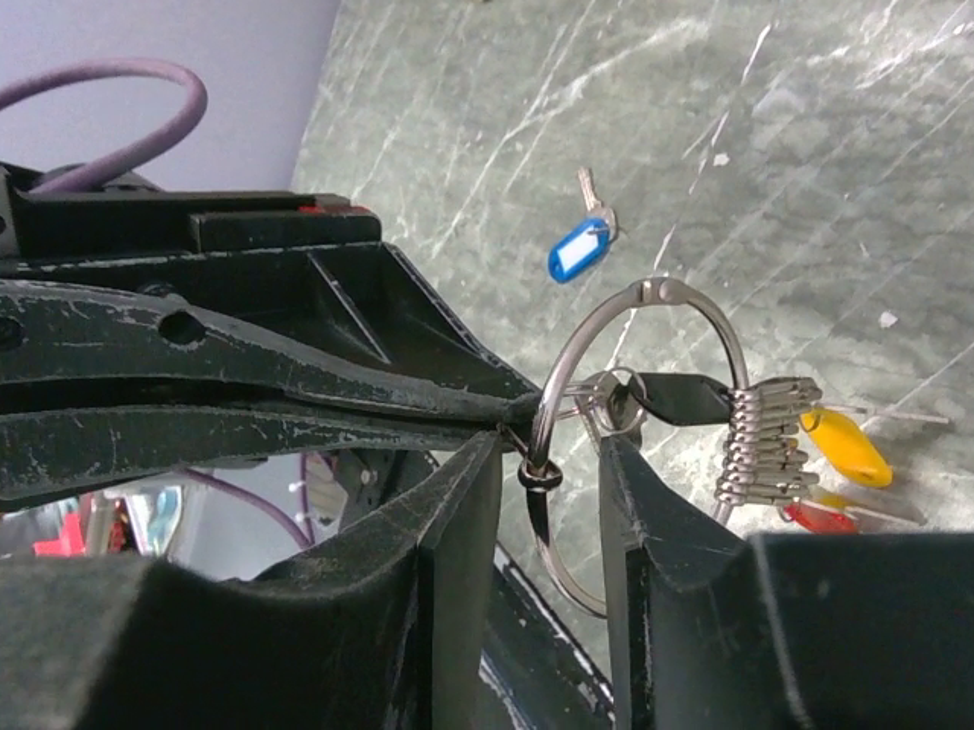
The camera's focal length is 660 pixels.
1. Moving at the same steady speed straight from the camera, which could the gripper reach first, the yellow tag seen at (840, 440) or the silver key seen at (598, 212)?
the yellow tag
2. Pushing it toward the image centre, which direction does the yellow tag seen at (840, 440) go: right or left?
left
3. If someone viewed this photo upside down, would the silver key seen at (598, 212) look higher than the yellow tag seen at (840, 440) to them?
no
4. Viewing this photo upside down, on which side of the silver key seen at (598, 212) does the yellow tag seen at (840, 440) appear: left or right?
left
